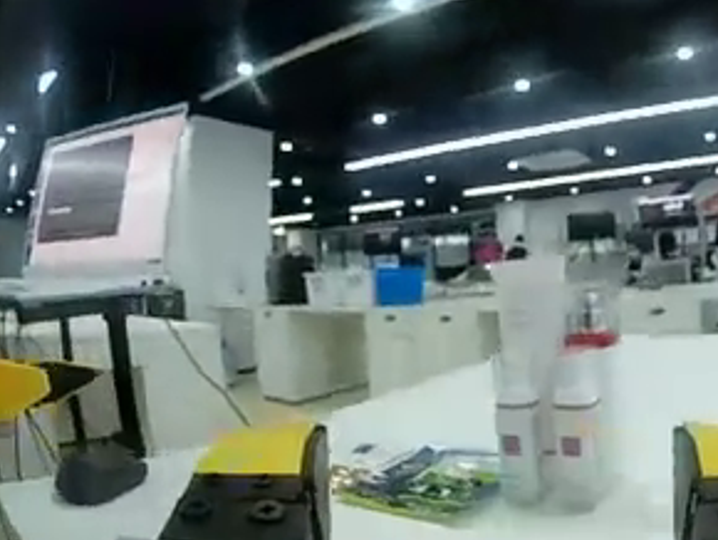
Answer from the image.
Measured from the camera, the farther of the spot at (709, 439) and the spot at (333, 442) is the spot at (333, 442).
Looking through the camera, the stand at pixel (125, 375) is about 817 millimetres away.
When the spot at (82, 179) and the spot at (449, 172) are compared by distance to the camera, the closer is the spot at (82, 179).
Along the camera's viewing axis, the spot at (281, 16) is 3412 millimetres out.
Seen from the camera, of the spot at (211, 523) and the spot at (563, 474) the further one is the spot at (563, 474).
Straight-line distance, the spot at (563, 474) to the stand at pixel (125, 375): 718 millimetres.
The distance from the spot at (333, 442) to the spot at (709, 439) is 534 millimetres.
